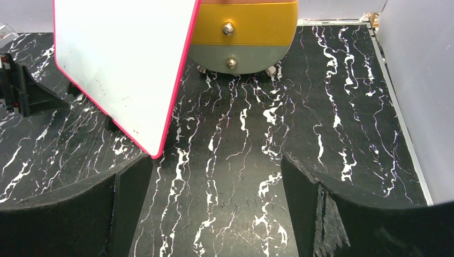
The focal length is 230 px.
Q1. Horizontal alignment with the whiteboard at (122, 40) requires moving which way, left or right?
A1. Left.

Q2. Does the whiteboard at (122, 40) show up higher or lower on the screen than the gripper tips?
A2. Higher.

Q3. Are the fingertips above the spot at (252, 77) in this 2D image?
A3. No.

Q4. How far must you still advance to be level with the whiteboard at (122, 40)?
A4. 11.1 inches.

